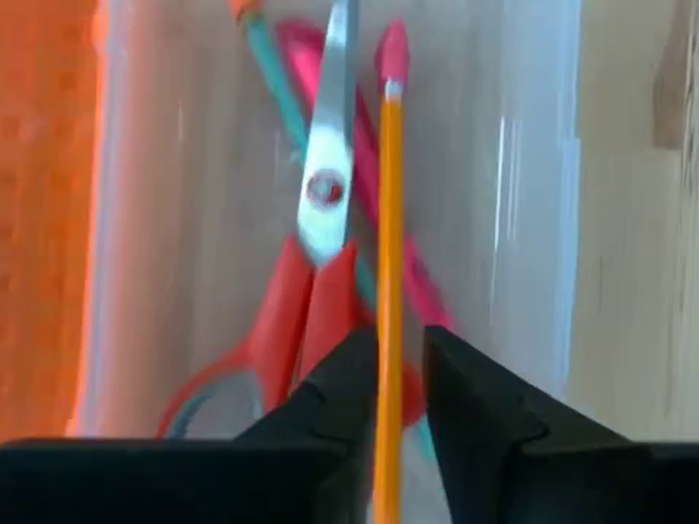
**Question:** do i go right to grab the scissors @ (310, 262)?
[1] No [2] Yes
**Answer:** 1

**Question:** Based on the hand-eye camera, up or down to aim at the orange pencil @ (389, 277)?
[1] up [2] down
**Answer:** 1

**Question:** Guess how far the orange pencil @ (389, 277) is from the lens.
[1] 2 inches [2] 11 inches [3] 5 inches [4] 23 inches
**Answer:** 3

